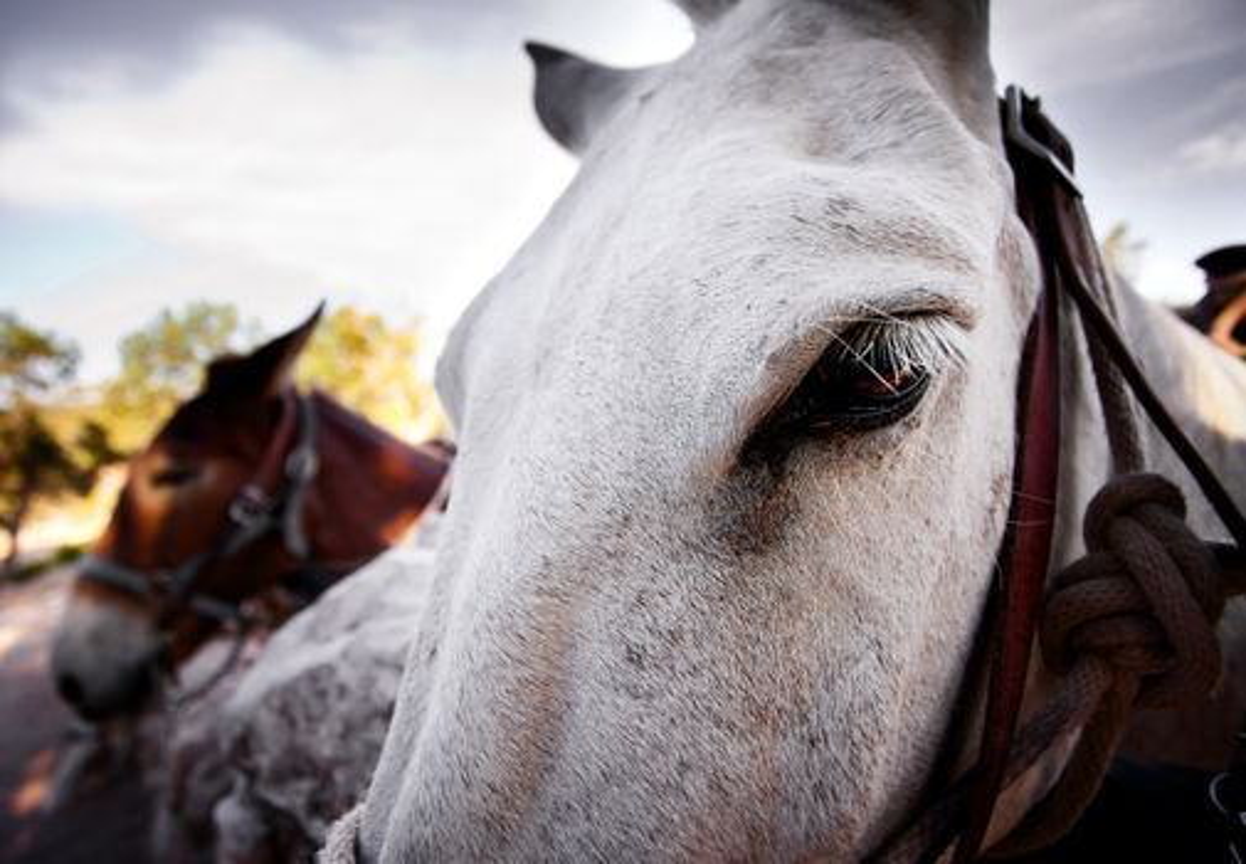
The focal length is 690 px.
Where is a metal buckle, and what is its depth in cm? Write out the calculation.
Location: (1030, 141)
Edges: (1005, 90), (1076, 196)
Span in pixels = sqrt((1076 - 1005)^2 + (196 - 90)^2) = 128 px
Actual span: about 6.8 cm
Distance = focal length * actual span / span in pixels = 690 * 6.8 / 128 = 36.7 cm
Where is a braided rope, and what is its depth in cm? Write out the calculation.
Location: (1121, 638)
Edges: (1032, 850), (1170, 485)
Span in pixels = sqrt((1170 - 1032)^2 + (850 - 485)^2) = 390 px
Actual span: about 17.7 cm
Distance = focal length * actual span / span in pixels = 690 * 17.7 / 390 = 31.3 cm
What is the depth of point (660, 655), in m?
0.266
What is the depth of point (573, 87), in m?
0.520
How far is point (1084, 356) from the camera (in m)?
0.382
